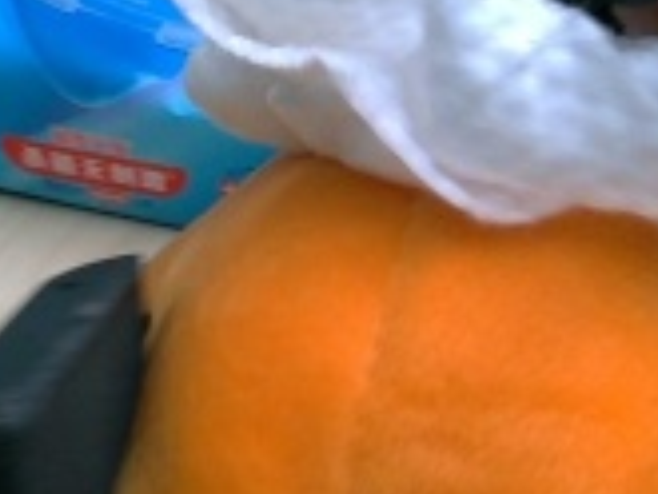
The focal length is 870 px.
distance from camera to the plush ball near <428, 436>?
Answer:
7.4 cm.
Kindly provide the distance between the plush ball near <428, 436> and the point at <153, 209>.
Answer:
approx 21.9 cm
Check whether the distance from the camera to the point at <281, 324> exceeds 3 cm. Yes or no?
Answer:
Yes.
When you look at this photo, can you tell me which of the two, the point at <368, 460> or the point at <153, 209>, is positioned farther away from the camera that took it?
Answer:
Looks like the point at <153, 209>.
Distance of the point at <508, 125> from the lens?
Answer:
Maybe 8.7 cm.
